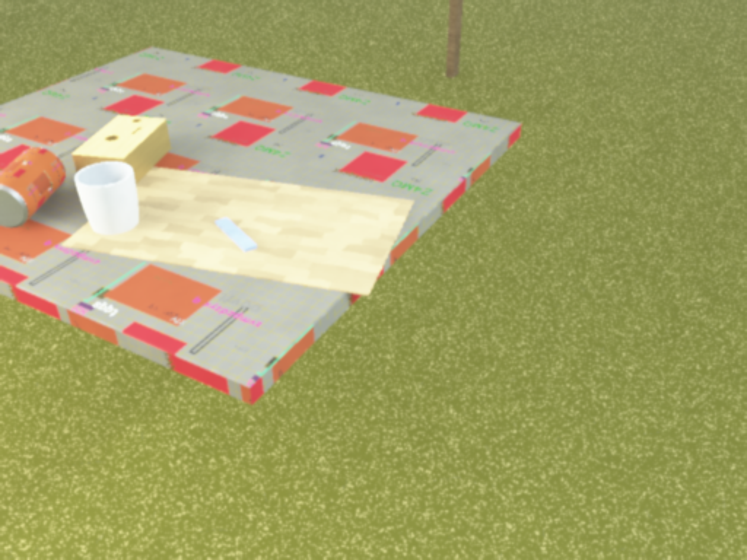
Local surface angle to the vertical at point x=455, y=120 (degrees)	90°
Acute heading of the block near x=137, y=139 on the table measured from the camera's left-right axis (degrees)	79°
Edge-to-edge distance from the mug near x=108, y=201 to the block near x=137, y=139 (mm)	27 millimeters
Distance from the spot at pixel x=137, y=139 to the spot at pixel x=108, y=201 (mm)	194 millimeters
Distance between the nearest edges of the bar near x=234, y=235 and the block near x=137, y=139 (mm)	173 millimeters
